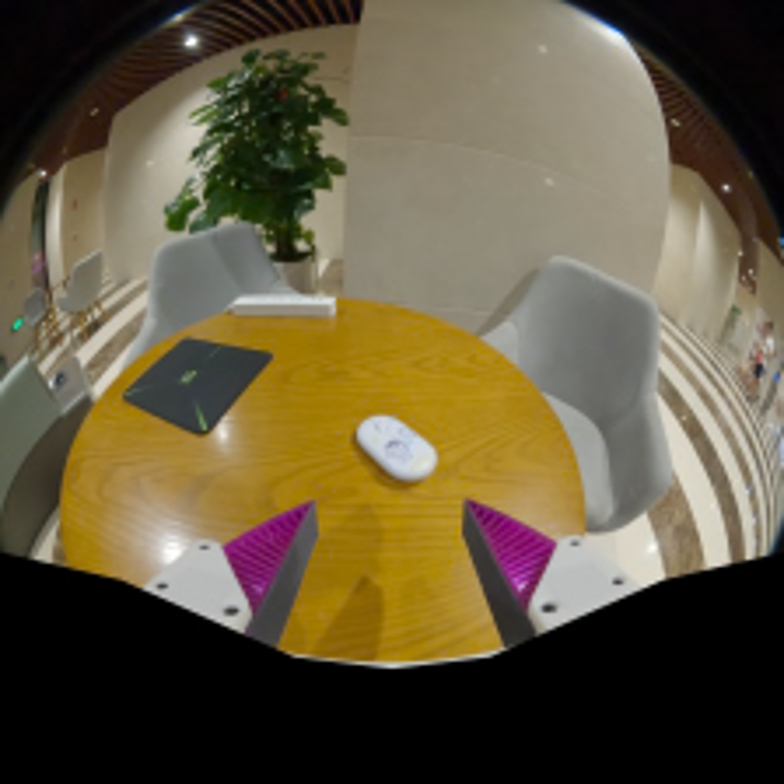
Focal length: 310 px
Query: Scanning the image from right to left, is the potted plant passed before the white mouse?
A: no B: yes
Result: A: no
Query: With two side-by-side cameras at this spot, which would have the bigger pixel offset between views: the potted plant or the white mouse?
A: the white mouse B: the potted plant
Result: A: the white mouse
Query: For someone opposite the camera, to bring the potted plant closer to the white mouse, should I say move it to your left or right?
A: left B: right
Result: A: left
Query: Would it be correct to say the potted plant sits farther from the lens than the white mouse?
A: yes B: no
Result: A: yes
Query: To drag a selection box from the center of the white mouse to the center of the potted plant in top-origin pixel coordinates, would the y displacement be negative or positive?
A: positive B: negative
Result: B: negative
